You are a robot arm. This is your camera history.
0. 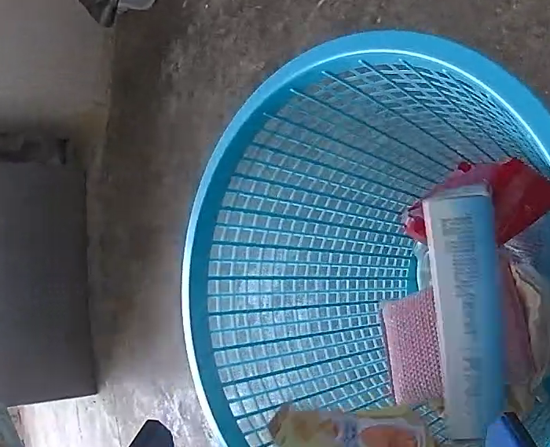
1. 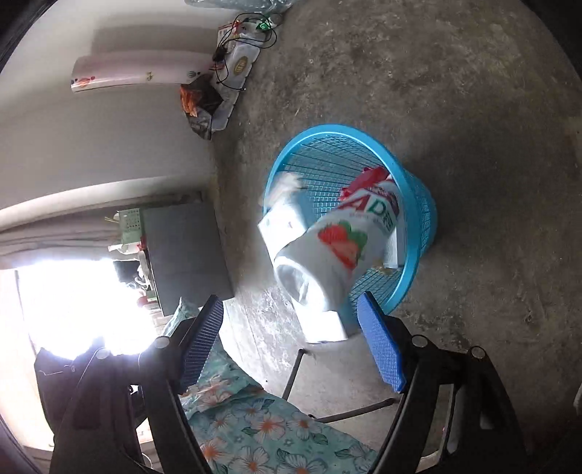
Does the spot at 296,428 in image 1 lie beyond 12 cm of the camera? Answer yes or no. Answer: Yes.
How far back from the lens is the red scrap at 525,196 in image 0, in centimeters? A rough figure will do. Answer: 25
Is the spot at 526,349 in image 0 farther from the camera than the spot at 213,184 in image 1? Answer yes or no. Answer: No.
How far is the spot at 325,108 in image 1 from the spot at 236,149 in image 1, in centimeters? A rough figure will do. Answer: 52
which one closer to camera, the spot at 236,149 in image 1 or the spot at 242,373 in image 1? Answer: spot at 242,373 in image 1
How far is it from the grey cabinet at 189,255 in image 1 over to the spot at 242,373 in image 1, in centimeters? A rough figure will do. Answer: 82
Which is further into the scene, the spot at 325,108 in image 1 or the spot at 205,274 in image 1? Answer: spot at 205,274 in image 1
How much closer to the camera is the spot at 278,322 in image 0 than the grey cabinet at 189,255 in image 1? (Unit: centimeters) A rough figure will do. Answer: 76
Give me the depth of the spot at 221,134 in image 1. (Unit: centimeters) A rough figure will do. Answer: 101
